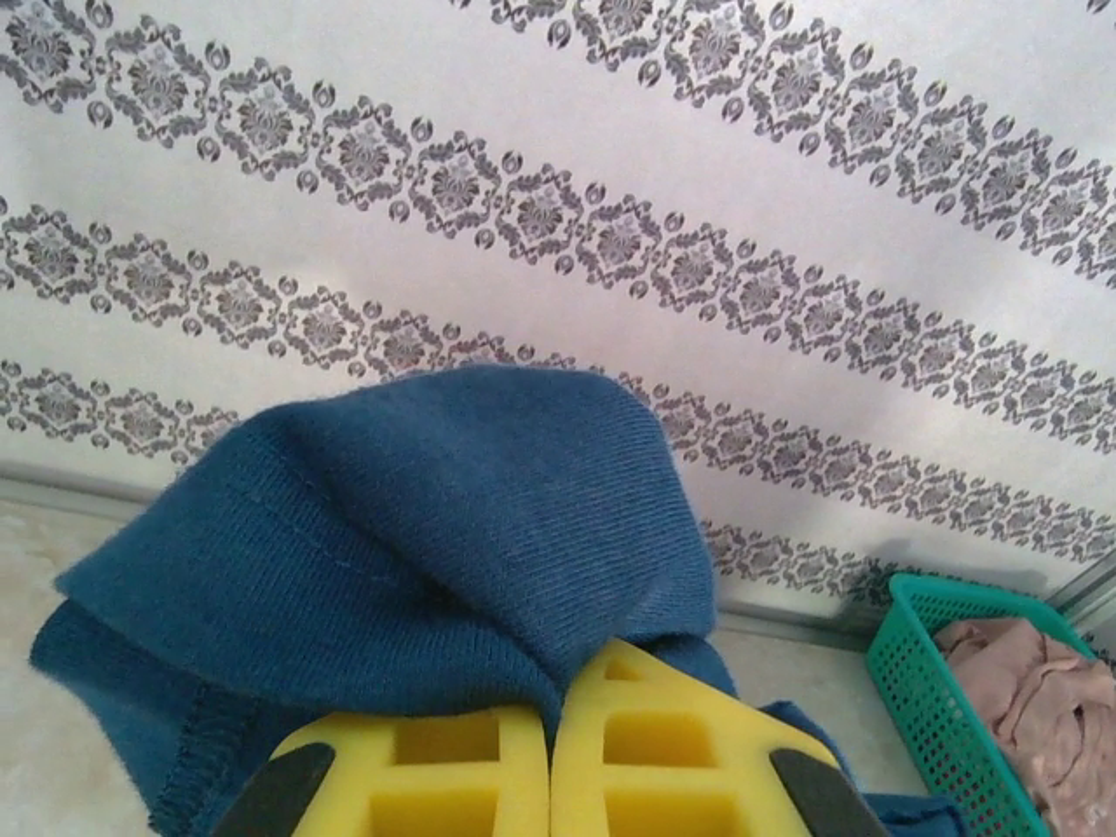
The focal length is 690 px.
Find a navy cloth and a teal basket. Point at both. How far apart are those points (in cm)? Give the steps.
Navy cloth: at (424, 544), depth ≈ 7.6 cm
Teal basket: at (959, 759), depth ≈ 61.4 cm
Gap across the image ≈ 48.5 cm
Depth gap = 61.4 - 7.6 = 53.8 cm
Total distance = sqrt(gap across the image^2 + depth gap^2) = sqrt(48.5^2 + 53.8^2) = 72.4 cm
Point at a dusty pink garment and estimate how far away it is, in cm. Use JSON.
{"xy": [1043, 698], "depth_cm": 65.9}
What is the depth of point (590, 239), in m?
0.480
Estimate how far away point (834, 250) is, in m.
0.500
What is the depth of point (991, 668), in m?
0.681
